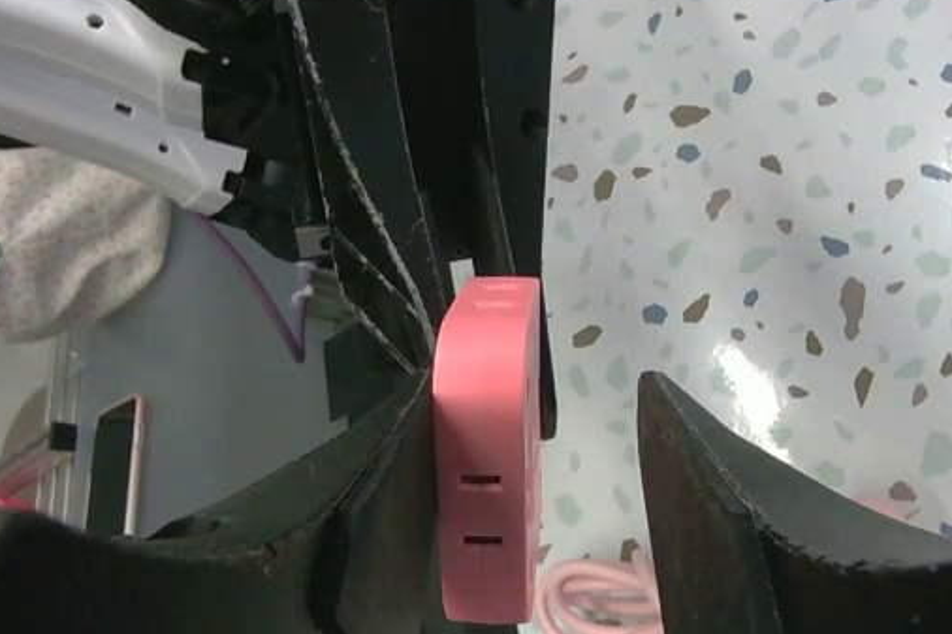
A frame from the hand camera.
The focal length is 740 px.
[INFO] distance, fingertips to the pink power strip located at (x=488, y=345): 2.1 cm
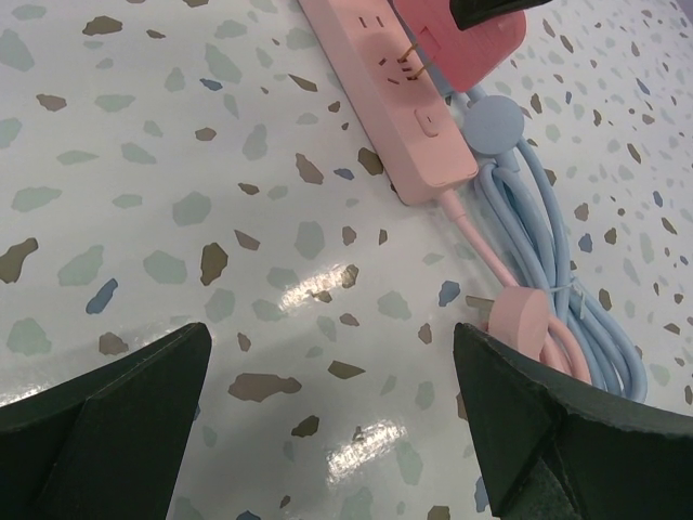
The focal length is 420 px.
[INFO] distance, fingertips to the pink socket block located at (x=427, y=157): 12.5 cm
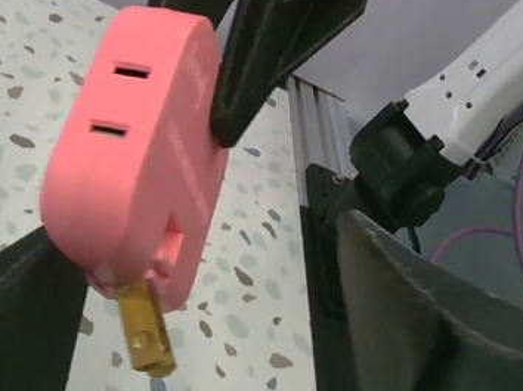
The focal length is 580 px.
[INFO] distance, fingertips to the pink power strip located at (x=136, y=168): 5.3 cm
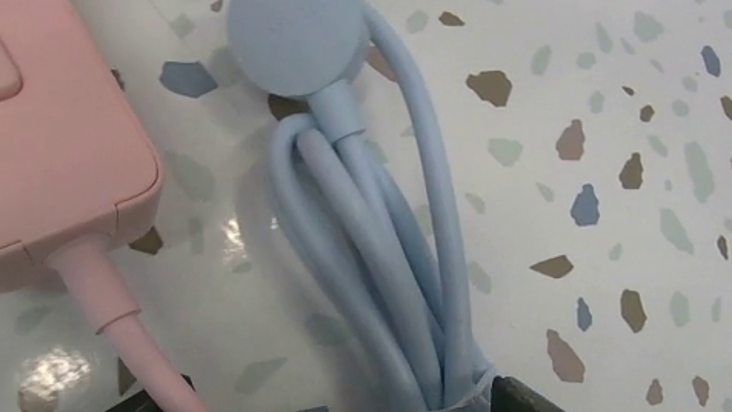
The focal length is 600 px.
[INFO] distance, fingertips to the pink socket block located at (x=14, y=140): 8.8 cm
